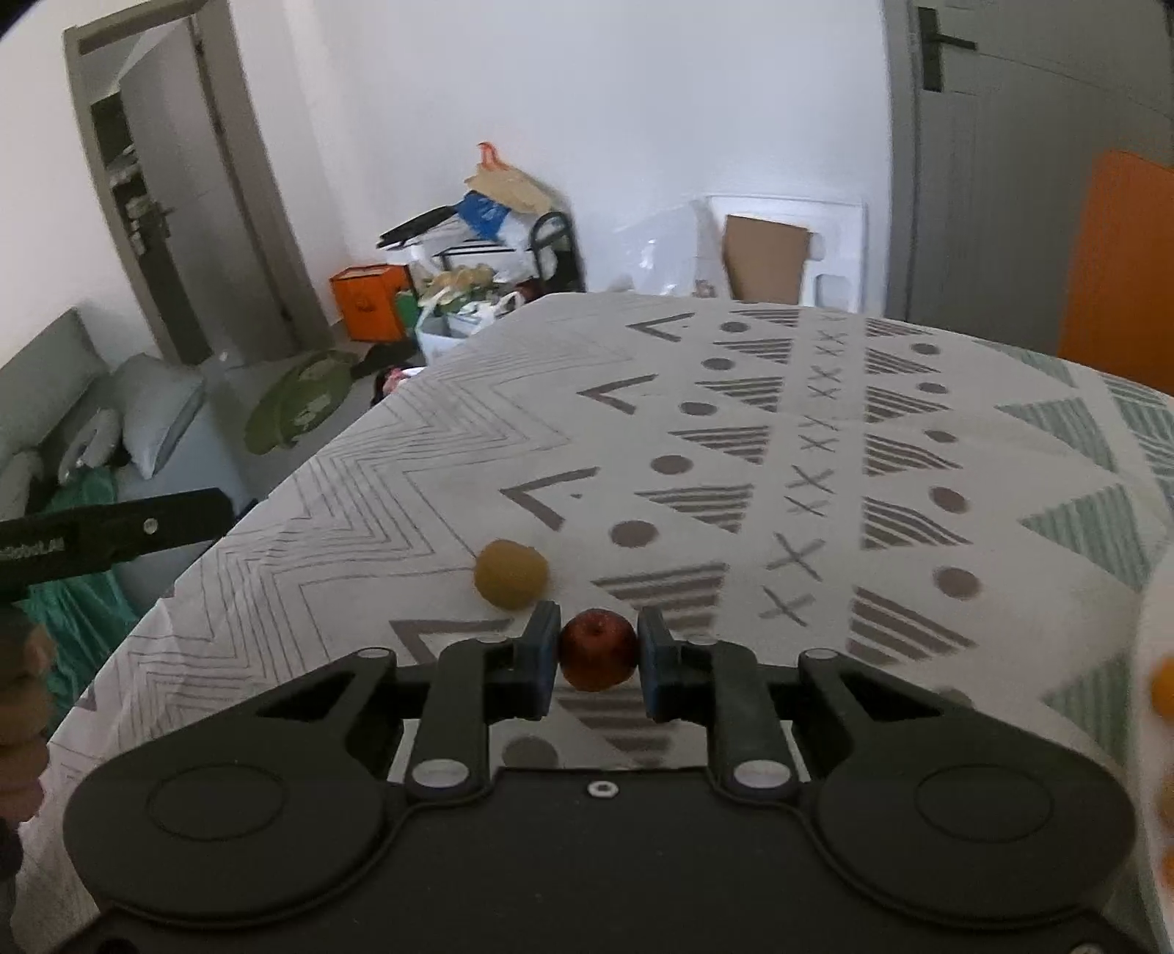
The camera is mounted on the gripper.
> Would you say the small red apple near x=596, y=643 is farther from the viewer than the small yellow-brown fruit near x=511, y=574, or closer to the viewer?
closer
> With the gripper camera view in mind, would the small yellow-brown fruit near x=511, y=574 be wider than 50mm? (yes/no)
no
